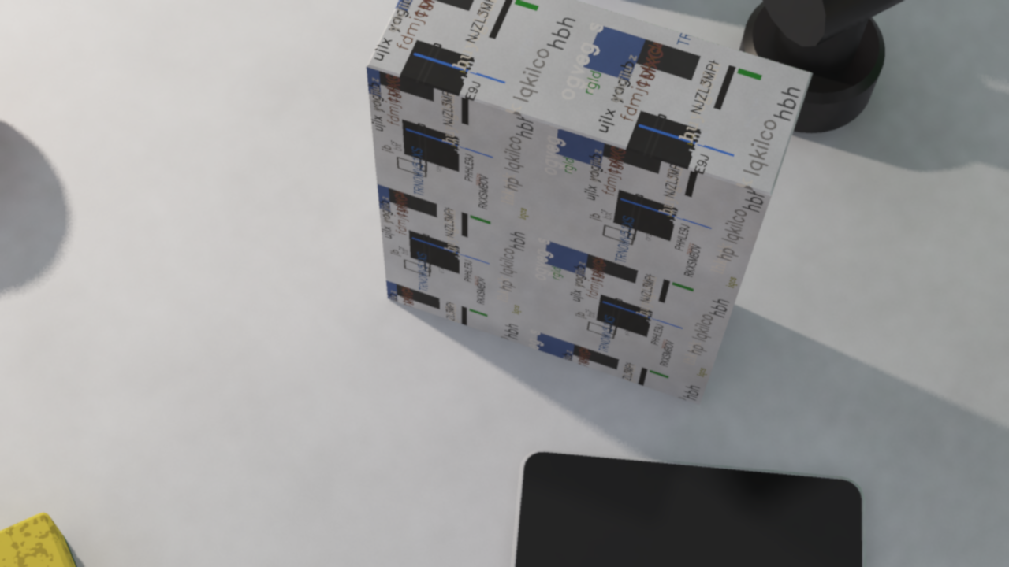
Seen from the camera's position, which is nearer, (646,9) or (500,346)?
(500,346)

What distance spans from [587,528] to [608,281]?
4.63 inches

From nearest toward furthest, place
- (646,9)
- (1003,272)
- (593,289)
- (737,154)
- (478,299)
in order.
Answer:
(737,154) < (593,289) < (478,299) < (1003,272) < (646,9)

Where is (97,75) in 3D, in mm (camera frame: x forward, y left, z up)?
(833, 213, 109)

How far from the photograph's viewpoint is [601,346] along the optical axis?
2.424 feet

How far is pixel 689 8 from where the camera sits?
2.830ft

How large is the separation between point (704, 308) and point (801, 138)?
0.624ft

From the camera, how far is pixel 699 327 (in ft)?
2.256

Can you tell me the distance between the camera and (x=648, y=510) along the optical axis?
2.372 feet

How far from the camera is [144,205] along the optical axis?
79.9 centimetres

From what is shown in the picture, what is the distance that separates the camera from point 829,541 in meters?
0.719

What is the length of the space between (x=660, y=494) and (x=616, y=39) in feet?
0.738

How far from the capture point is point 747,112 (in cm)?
59.6

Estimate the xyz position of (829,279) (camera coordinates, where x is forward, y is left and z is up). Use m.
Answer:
(0.789, -0.161, 0.002)

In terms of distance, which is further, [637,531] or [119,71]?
[119,71]

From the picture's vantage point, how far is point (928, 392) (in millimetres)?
762

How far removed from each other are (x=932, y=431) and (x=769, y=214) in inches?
5.33
